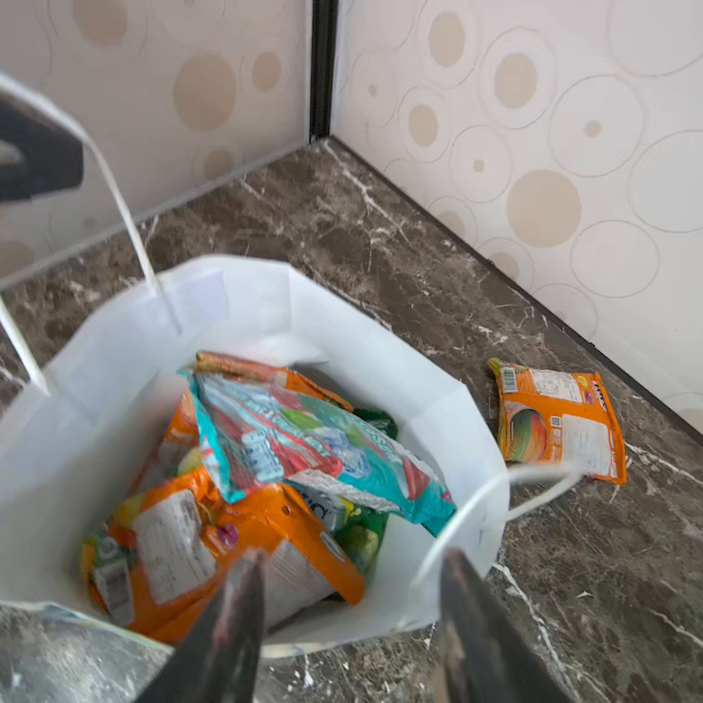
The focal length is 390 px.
- Need depth of the snacks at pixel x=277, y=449 from the camera.
a: 144 mm b: 303 mm c: 209 mm d: 99 mm
- c
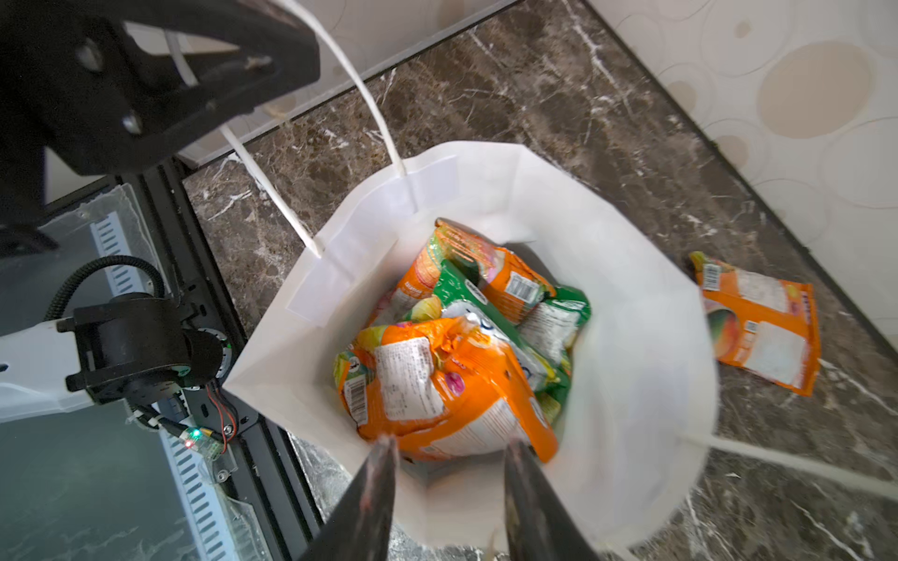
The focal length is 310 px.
- Need depth of the top packet from the camera.
a: 90 mm b: 202 mm c: 135 mm
- b
